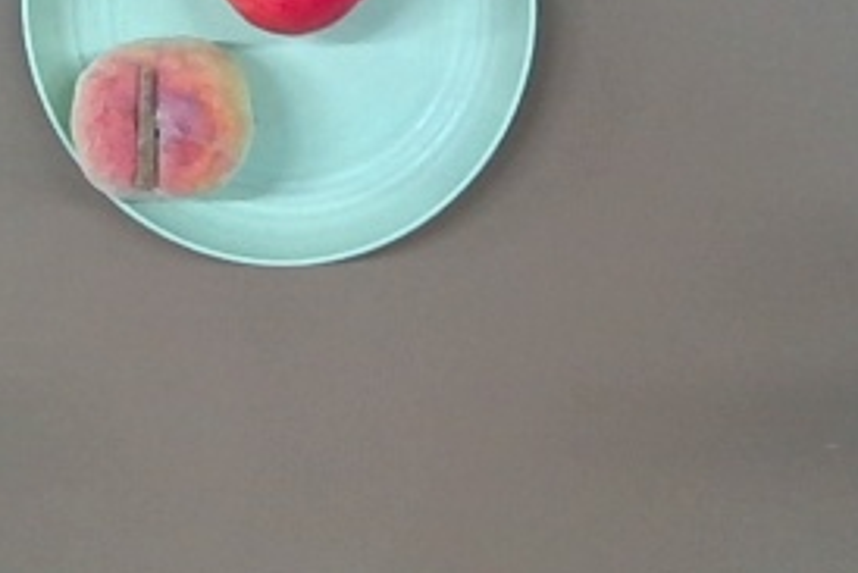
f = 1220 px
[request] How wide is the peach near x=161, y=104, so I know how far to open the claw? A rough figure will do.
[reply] about 73 mm
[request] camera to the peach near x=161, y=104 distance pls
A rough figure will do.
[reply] about 500 mm
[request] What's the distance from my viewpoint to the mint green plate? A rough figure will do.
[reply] about 550 mm
